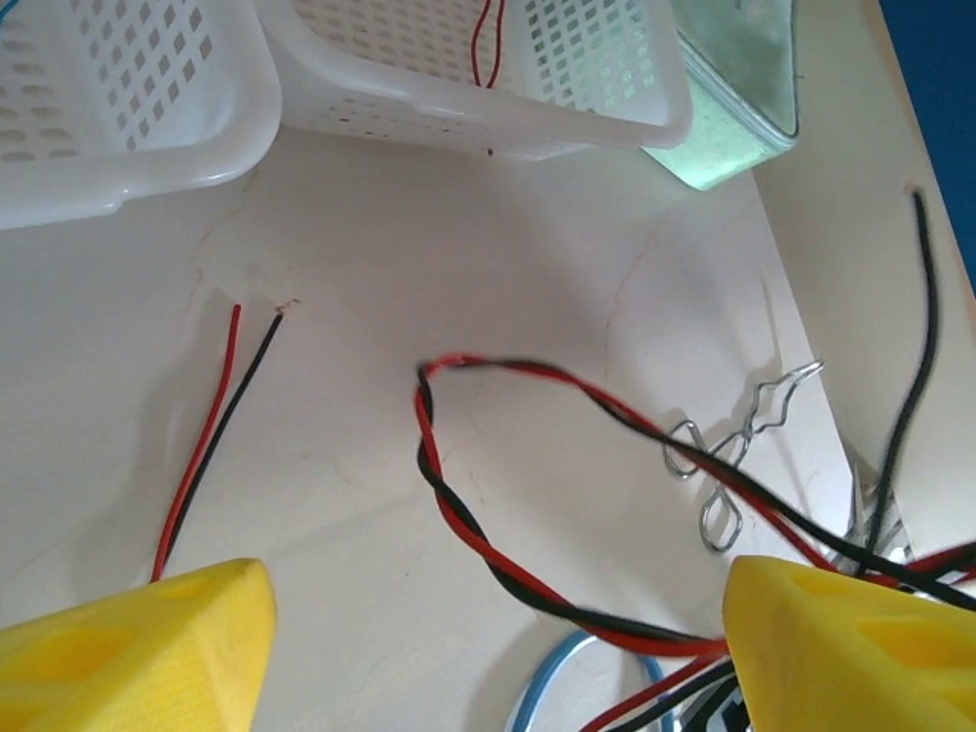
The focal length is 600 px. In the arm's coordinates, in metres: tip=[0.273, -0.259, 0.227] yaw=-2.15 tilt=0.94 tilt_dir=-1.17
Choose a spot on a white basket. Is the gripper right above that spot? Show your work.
White basket: pixel (377, 69)
Where the gripper would land: (204, 560)
Error right in the image ≈ 0.018 m
Error up in the image ≈ 0.183 m
Image right, in the arm's axes = (cos(yaw), sin(yaw)) = (cos(-2.15), sin(-2.15)) = (-0.547, -0.837)
Image up, in the arm's axes = (-sin(yaw), cos(yaw)) = (0.837, -0.547)
Move = error right × image right + error up × image up = 0.018 × (-0.547, -0.837) + 0.183 × (0.837, -0.547) = (0.143, -0.115) m
Goal = tip + move = (0.273, -0.259) + (0.143, -0.115) = (0.416, -0.374) m
Length of the move = √(0.143² + (-0.115)²) = 0.184 m
Lined up (within 0.02 m)? 0.184 ≥ 0.02, so no
